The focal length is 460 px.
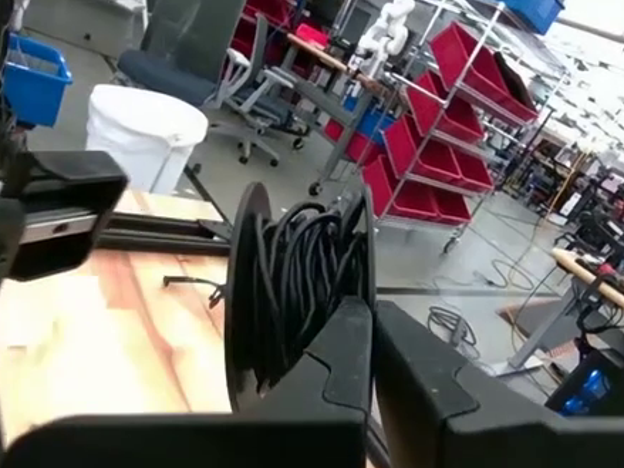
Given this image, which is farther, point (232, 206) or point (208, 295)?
point (232, 206)

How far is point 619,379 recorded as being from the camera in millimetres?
2007

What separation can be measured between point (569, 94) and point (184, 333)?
542.2 centimetres

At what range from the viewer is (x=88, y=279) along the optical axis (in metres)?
0.574

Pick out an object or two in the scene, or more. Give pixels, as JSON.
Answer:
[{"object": "cord", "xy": [293, 288]}]

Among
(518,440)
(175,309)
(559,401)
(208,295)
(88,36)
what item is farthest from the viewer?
(88,36)

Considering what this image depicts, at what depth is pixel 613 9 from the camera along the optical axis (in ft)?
13.068

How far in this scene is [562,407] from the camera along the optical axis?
2195 mm

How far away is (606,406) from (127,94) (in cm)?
243.6

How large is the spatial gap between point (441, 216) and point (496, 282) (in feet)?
3.044

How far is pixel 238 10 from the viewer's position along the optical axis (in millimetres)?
2778

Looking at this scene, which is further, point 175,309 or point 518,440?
point 175,309

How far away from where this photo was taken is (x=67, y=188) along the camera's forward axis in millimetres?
171

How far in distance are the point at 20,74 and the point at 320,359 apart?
6.438 feet

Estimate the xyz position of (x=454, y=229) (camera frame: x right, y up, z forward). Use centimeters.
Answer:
(123.7, 3.6, 395.2)

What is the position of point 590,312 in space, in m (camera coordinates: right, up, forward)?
(1.383, -0.388, 2.215)

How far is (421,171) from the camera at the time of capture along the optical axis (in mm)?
3185

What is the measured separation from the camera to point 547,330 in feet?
8.186
